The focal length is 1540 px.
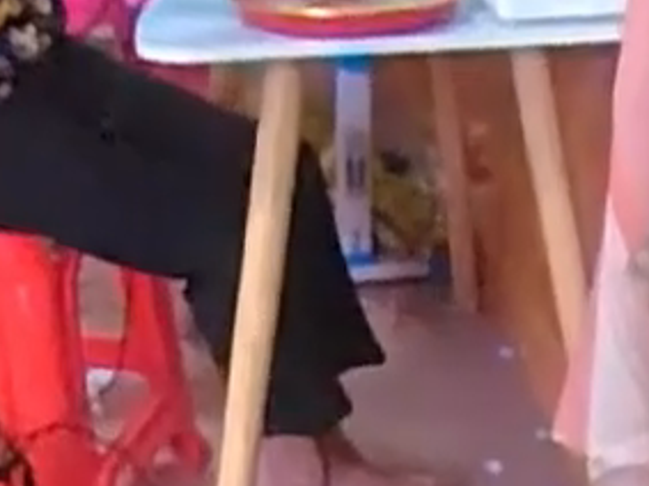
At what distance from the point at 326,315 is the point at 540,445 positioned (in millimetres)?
498

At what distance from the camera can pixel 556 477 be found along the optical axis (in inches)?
83.09

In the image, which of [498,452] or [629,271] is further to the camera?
[498,452]

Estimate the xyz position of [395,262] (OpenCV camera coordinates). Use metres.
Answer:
(0.124, 0.034, 2.671)

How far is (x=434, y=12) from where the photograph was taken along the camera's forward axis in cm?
140.9

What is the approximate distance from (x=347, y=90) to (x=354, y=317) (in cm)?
71.4

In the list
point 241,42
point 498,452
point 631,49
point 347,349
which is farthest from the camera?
point 498,452

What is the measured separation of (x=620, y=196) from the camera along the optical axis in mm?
1264

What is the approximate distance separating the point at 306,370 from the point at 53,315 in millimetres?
306

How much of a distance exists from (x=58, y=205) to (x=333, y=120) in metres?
0.90

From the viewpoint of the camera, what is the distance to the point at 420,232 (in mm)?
2610

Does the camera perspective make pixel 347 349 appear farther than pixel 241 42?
Yes

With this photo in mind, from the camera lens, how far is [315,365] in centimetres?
178.6

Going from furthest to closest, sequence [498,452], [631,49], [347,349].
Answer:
[498,452] → [347,349] → [631,49]

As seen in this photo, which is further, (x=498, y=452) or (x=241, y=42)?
(x=498, y=452)

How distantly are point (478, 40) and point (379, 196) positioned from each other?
1.19 m

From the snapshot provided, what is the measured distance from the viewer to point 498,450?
2.15 metres

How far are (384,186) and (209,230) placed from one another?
1001 mm

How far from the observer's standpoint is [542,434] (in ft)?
7.03

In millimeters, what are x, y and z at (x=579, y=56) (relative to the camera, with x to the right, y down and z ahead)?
(228, -167, 1367)

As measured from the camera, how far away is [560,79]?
1412 millimetres

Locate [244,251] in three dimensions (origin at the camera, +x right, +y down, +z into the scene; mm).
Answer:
(-83, 8, 1595)

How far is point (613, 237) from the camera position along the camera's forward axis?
1.29 m
